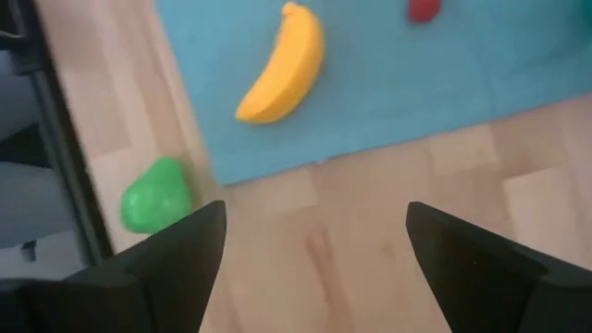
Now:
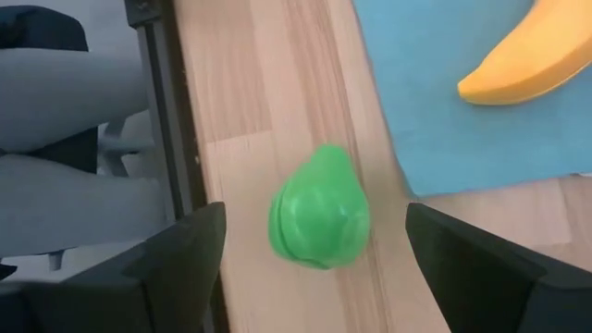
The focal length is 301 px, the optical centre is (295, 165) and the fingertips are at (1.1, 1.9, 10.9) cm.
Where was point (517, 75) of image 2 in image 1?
[263, 104]
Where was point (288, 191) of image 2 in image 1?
[131, 189]
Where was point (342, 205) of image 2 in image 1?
[163, 196]
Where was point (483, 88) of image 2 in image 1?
[249, 114]
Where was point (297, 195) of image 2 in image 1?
[136, 192]
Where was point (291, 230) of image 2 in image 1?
[131, 215]
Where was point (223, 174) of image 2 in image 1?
[104, 179]
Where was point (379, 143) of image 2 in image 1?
[200, 149]
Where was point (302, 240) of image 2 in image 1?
[137, 220]
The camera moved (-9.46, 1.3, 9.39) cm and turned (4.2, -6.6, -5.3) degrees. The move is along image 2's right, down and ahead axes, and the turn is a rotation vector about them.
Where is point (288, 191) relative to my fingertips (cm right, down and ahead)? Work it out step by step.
Same point in image 1: (131, 189)
Lens distortion: small
Without the rotation = (131, 189) rotated by (-4.2, 6.6, 5.3) degrees = (170, 196)
Shift in x = 170 - 288 = -118 px
Pixels from centre = 170 - 295 = -125 px
Depth = (focal length × move right - pixels from centre × move ahead) / shift = (301 × (-9.46) - (-125) × 9.39) / (-118) = (-2847.46 - (-1173.75)) / (-118) = -1673.71 / (-118) = 14.2 cm
Right of the camera = (x - centre x) × depth / focal length = (288 - 295) × 14.2 / 301 = -0.3 cm
Down from the camera = (y - centre y) × depth / focal length = (191 - 165) × 14.2 / 301 = 1.2 cm
From the fingertips = (right, down, depth) - fingertips = (-0.3, 1.2, 14.2) - (1.1, 1.9, 10.9) = (-1.4, -0.7, 3.3) cm
If I closed now, would that point be between the fingertips? no
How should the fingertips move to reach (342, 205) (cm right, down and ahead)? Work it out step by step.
Same point in image 1: (163, 196)
Lens distortion: small
Without the rotation = (163, 196) rotated by (-4.2, 6.6, 5.3) degrees = (198, 206)
Shift in x = 198 - 342 = -144 px
Pixels from centre = 198 - 295 = -97 px
Depth = (focal length × move right - pixels from centre × move ahead) / shift = (301 × (-9.46) - (-97) × 9.39) / (-144) = (-2847.46 - (-910.83)) / (-144) = -1936.63 / (-144) = 13.4 cm
Right of the camera = (x - centre x) × depth / focal length = (342 - 295) × 13.4 / 301 = 2.1 cm
Down from the camera = (y - centre y) × depth / focal length = (205 - 165) × 13.4 / 301 = 1.8 cm
From the fingertips = (right, down, depth) - fingertips = (2.1, 1.8, 13.4) - (1.1, 1.9, 10.9) = (1.0, -0.1, 2.5) cm
If I closed now, would that point be between the fingertips? no
